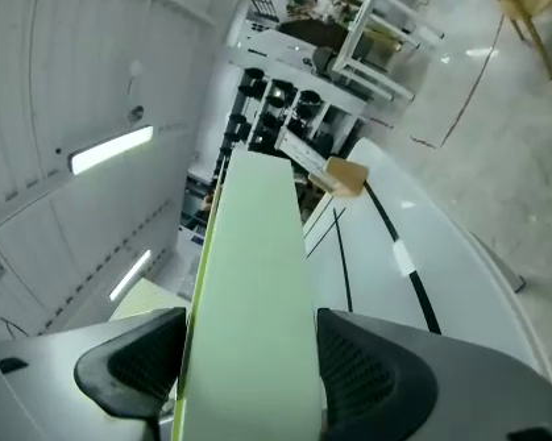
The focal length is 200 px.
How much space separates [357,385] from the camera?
74 millimetres

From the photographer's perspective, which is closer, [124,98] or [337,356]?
[337,356]

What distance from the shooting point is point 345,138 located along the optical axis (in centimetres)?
290.5

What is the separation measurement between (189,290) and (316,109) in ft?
15.357

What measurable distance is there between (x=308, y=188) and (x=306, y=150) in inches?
88.83

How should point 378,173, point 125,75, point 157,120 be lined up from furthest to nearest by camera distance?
point 157,120
point 125,75
point 378,173

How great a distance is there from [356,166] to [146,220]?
4391 millimetres

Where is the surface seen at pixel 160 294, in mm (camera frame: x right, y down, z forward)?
(-284, 188, 434)

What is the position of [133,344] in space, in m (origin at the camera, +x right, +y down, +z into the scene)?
(-0.056, 0.051, 0.062)

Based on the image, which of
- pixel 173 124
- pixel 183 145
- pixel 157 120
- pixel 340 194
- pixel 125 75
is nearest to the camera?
pixel 340 194

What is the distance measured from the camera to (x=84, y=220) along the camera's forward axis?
75.90 inches

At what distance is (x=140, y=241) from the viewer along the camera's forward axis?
3.606 m

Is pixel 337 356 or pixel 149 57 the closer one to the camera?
pixel 337 356

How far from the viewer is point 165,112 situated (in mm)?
2671

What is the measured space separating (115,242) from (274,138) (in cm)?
318.8

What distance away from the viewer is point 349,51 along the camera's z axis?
4.465 feet

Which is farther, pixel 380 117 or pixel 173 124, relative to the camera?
pixel 173 124

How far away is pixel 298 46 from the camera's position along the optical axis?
12.795 feet

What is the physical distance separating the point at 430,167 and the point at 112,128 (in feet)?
10.199

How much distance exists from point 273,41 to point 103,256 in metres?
5.954

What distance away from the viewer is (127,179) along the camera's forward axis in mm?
2515

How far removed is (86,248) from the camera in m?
2.100

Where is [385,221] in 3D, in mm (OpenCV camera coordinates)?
(119, 2, 207)
